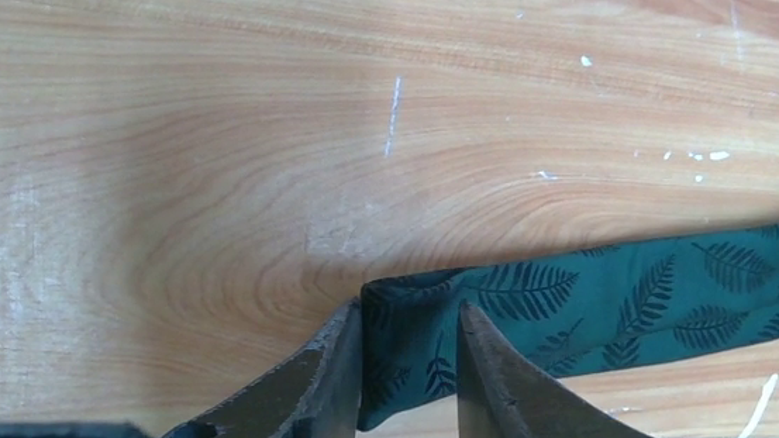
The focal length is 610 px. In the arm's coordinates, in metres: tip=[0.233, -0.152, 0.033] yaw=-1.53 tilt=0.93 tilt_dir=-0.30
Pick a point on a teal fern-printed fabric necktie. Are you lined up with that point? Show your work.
Teal fern-printed fabric necktie: pixel (638, 303)
Going straight down, the gripper lands at: (381, 306)
Error right in the picture ≈ 0.094 m
Error up in the picture ≈ -0.003 m
Picture right, in the arm's axes = (cos(yaw), sin(yaw)) = (cos(-1.53), sin(-1.53)) = (0.041, -0.999)
Picture up, in the arm's axes = (-sin(yaw), cos(yaw)) = (0.999, 0.041)
Move = error right × picture right + error up × picture up = 0.094 × (0.041, -0.999) + (-0.003) × (0.999, 0.041) = (0.001, -0.094) m
New position = tip + move = (0.233, -0.152) + (0.001, -0.094) = (0.234, -0.246) m
Distance to move = √(0.001² + (-0.094)²) = 0.094 m
Lined up (within 0.02 m)? 0.094 ≥ 0.02, so no
